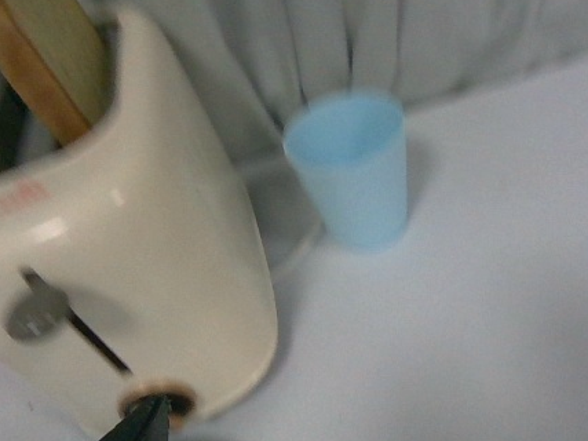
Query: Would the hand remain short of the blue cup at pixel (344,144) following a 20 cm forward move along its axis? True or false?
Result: true
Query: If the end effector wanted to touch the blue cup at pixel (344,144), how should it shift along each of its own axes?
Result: 0.6 cm to the right, 5.5 cm down, 34.4 cm forward
